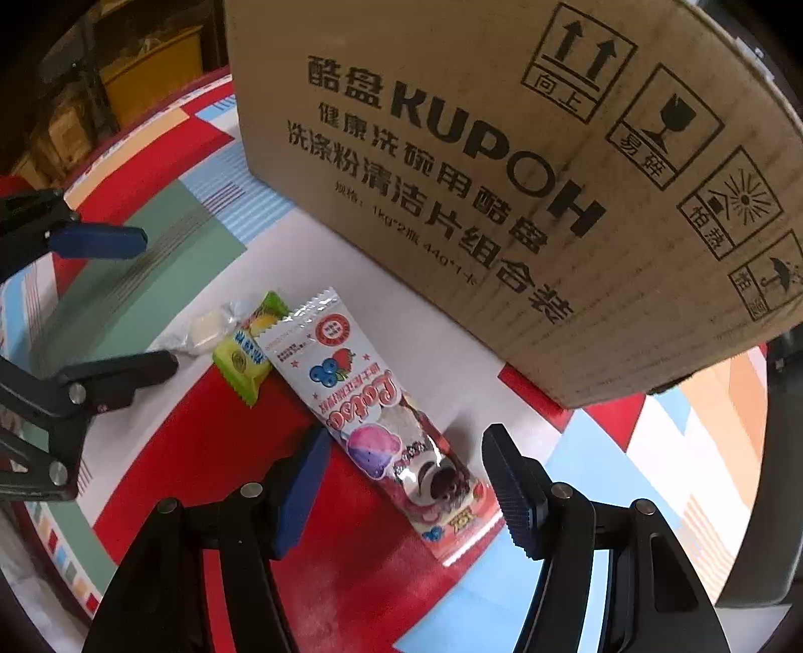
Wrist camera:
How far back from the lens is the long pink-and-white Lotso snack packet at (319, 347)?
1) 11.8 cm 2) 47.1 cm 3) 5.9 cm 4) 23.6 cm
1) 11.8 cm
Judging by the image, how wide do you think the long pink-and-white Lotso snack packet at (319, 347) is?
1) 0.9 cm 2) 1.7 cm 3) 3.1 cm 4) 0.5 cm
3) 3.1 cm
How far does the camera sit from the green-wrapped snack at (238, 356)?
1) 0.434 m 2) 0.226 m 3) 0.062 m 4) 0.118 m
4) 0.118 m
